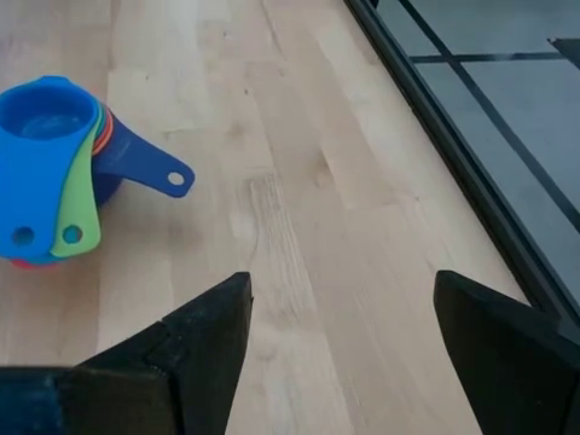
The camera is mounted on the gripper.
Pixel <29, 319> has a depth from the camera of 24.8 cm.
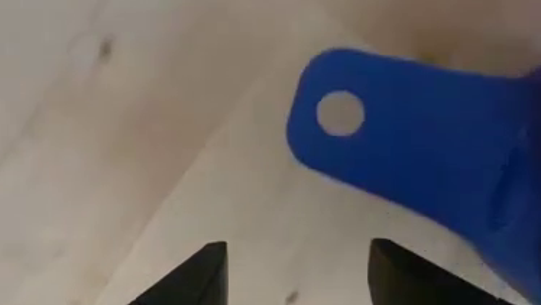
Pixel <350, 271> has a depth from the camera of 16.2 cm.
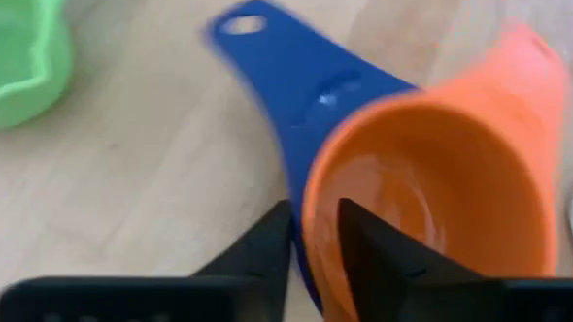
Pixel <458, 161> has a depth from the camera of 11.8 cm.
